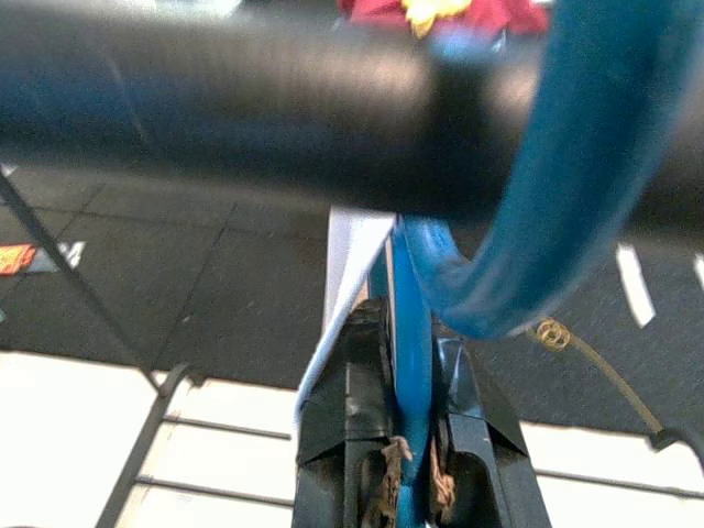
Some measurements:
Calculate the distance from the surface at (x=367, y=433) to the surface at (x=678, y=496). Answer: Best guess: 106.0 cm.
Is the surface at (x=367, y=433) less than 4 cm from the camera? Yes or no? Answer: no
The surface at (x=199, y=400) and the surface at (x=141, y=487): which is further from the camera? Answer: It would be the surface at (x=199, y=400).
Guess how far the surface at (x=53, y=461) is from the lens. Answer: The surface at (x=53, y=461) sits about 85.9 cm away.
